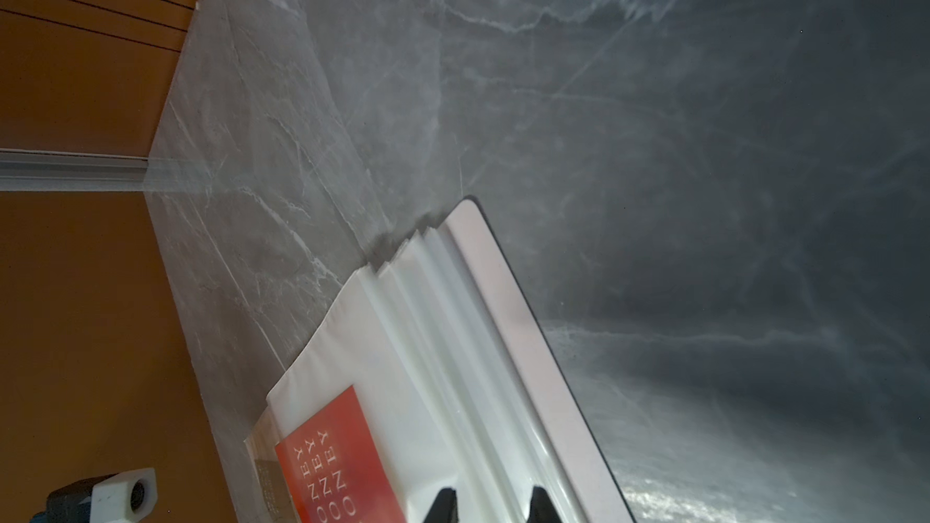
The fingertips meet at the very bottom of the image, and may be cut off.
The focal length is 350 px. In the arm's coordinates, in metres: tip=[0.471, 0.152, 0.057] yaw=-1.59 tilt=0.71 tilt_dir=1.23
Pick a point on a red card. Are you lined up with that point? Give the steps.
Red card: at (346, 504)
Where the gripper would land if it went straight down: (571, 430)
Error right in the image ≈ -0.150 m
Error up in the image ≈ -0.108 m
Image right, in the arm's axes = (cos(yaw), sin(yaw)) = (cos(-1.59), sin(-1.59)) = (-0.019, -1.000)
Image up, in the arm's axes = (-sin(yaw), cos(yaw)) = (1.000, -0.019)
Move = error right × image right + error up × image up = -0.150 × (-0.019, -1.000) + (-0.108) × (1.000, -0.019) = (-0.105, 0.152) m
New position = tip + move = (0.471, 0.152) + (-0.105, 0.152) = (0.366, 0.304) m
Distance to move = √((-0.105)² + 0.152²) = 0.185 m
Lined up (within 0.02 m)? 0.185 ≥ 0.02, so no
